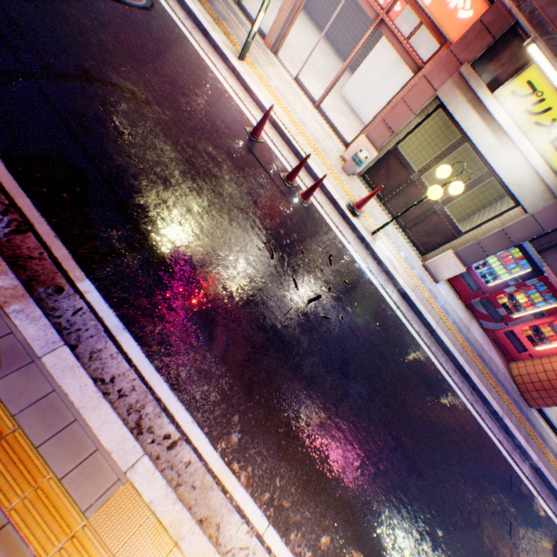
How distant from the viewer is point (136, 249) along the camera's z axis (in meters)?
3.89

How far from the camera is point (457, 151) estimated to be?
29.7ft

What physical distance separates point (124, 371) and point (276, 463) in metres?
2.29

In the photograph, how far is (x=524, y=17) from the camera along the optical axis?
4.62 metres

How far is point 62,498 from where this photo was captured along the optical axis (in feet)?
7.80

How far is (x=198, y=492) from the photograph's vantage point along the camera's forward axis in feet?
10.1

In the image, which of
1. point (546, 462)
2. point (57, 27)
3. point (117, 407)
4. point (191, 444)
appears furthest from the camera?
point (546, 462)

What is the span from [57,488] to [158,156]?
4.61m

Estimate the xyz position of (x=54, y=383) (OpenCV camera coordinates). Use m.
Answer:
(-2.15, 1.00, 2.67)

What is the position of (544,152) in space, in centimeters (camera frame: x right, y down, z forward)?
(551, -261, 577)

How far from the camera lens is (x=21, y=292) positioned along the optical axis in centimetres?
282

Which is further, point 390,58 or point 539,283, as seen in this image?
point 390,58

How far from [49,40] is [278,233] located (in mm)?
4962

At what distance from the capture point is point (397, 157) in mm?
7582

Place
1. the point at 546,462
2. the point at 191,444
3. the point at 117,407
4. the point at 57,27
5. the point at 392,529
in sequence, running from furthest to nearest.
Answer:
the point at 546,462 > the point at 57,27 > the point at 392,529 > the point at 191,444 > the point at 117,407

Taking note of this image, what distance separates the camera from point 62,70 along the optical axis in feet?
14.7

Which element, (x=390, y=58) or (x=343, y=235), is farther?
(x=390, y=58)

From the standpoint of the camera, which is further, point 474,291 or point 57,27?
point 474,291

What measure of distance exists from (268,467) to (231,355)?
151 centimetres

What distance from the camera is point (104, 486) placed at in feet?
8.39

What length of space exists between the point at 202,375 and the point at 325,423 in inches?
83.6

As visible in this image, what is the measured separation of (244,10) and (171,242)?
9127 mm

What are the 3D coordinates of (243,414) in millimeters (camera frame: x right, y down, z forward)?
(-473, 1826, 3734)
